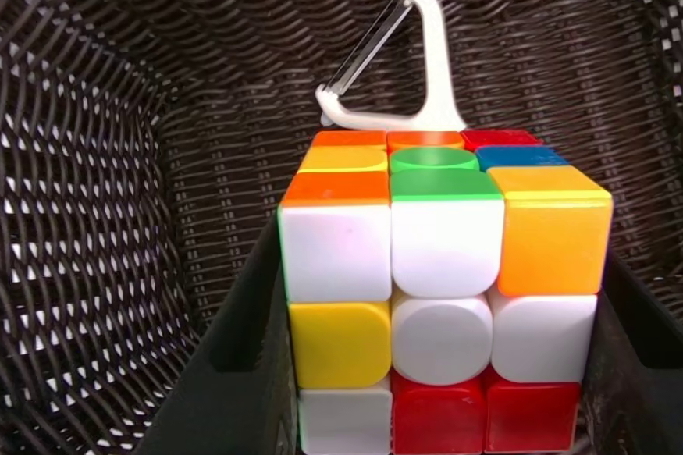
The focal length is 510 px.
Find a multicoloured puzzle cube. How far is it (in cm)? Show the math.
Position in the image: (446, 225)
Edge pixels: (286, 294), (598, 291)
Size in the image = sqrt((598 - 286)^2 + (294 - 291)^2) = 312 px
True size ≈ 6.0 cm
Distance from the camera = focal length * true size / size in the image = 510 * 6.0 / 312 = 9.8 cm
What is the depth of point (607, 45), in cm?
22.4
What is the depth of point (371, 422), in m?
0.108
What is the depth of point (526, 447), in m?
0.111
